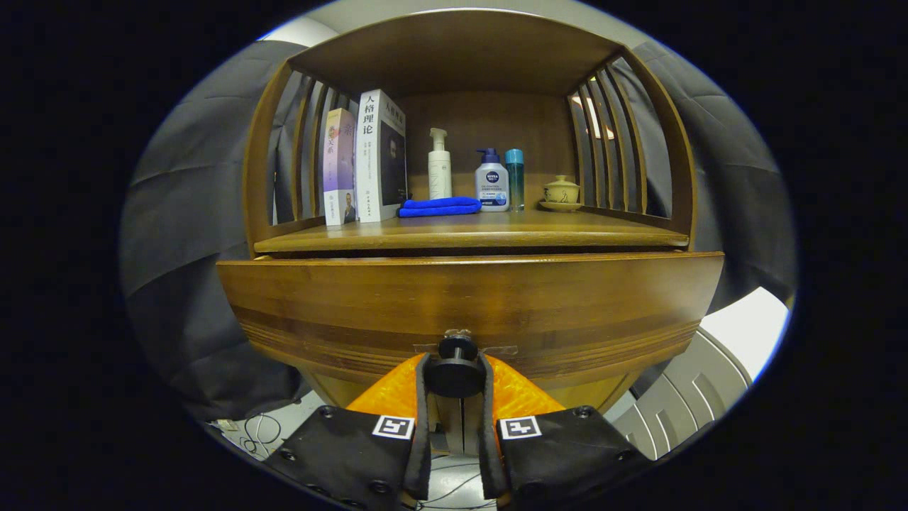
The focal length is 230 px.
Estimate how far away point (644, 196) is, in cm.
25.0
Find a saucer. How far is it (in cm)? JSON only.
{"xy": [561, 207], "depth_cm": 40.1}
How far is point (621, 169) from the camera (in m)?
0.286
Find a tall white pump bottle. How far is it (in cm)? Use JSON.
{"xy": [438, 167], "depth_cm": 39.5}
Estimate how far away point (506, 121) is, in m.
0.444
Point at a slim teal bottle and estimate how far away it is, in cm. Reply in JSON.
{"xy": [515, 177], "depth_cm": 40.7}
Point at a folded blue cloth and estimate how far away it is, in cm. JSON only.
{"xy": [440, 204], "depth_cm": 36.7}
